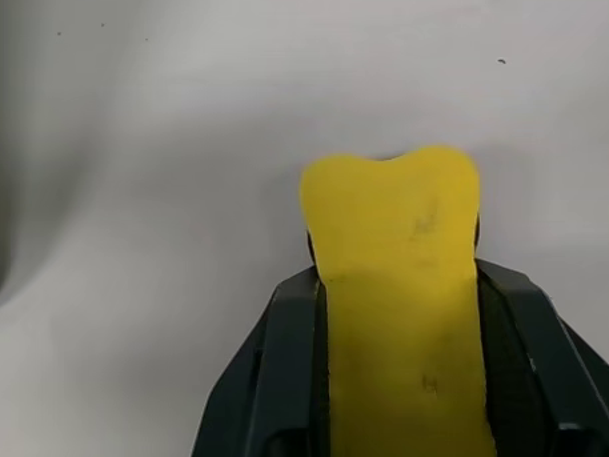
Operator: The eraser at pixel (396, 303) is how far from the camera? Measure in cm. No need to be exact. Number only.
Robot: 9
Operator: Kindly provide the distance between the spot at (357, 107) and the eraser at pixel (396, 303). Measure in cm. No need to be exact. Number only.
Robot: 5
Operator: depth from camera for the spot at (501, 344)
Measure in cm. No need to be exact. Number only.
Robot: 7
Operator: distance from camera to the spot at (388, 344)? Measure in cm. No need to be exact. Number only.
Robot: 8
Operator: What's nearer the camera in this picture, the spot at (428, 383) or the spot at (399, 5)?
Robot: spot at (428, 383)
